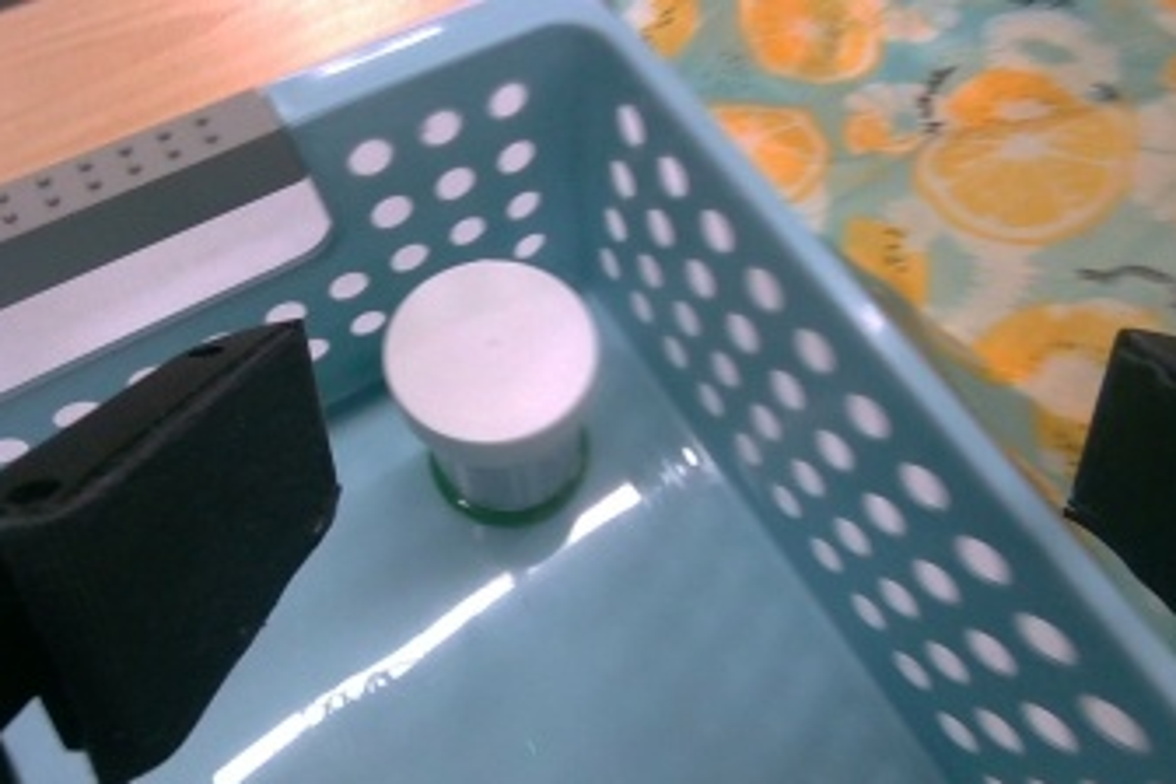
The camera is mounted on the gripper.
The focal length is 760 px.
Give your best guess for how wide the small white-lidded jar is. 38 mm
